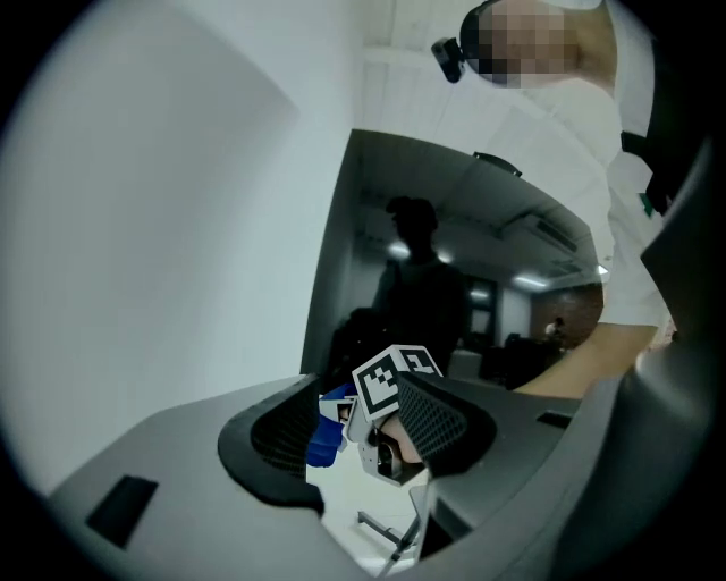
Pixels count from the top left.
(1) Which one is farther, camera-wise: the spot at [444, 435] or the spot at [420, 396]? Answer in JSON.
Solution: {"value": "spot at [420, 396]"}
